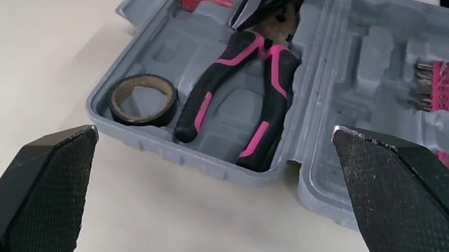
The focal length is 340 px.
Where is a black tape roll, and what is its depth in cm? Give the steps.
Location: (124, 88)
Edges: (108, 98), (175, 100)
Size in pixels = √((175 − 108)² + (100 − 98)²) = 67 px
Real size ≈ 4.1 cm
Depth = focal length × real size / size in pixels = 340 × 4.1 / 67 = 20.8 cm
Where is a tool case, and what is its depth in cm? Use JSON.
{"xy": [359, 43], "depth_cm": 25.1}
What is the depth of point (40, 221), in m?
0.066
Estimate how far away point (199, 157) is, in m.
0.182
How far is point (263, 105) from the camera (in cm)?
21.4
